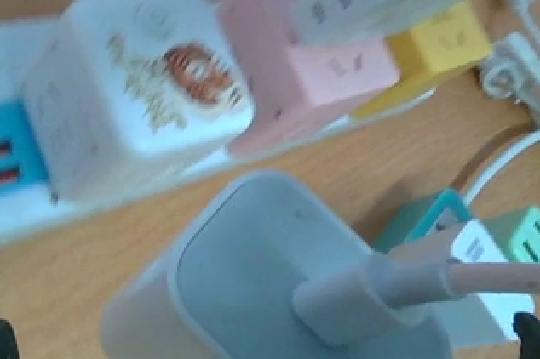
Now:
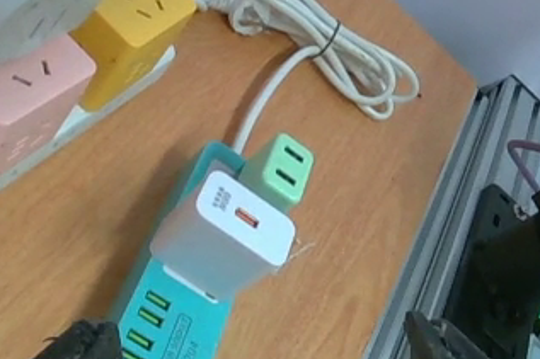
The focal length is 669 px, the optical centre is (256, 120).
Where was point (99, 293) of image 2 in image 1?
hidden
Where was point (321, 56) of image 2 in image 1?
out of view
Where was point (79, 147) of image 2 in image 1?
[322, 148]
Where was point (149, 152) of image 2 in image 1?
[379, 177]
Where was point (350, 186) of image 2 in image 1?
out of view
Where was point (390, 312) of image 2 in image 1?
out of view
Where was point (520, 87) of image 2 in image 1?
out of view
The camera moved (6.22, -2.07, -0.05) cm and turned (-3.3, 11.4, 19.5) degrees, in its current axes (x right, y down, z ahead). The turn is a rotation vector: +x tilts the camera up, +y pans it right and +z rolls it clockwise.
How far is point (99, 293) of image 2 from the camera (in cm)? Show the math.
In image 1: hidden, so can't triangulate
Estimated depth: about 33.2 cm
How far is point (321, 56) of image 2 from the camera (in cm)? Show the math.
In image 1: out of view, so can't triangulate
Estimated depth: about 53.5 cm
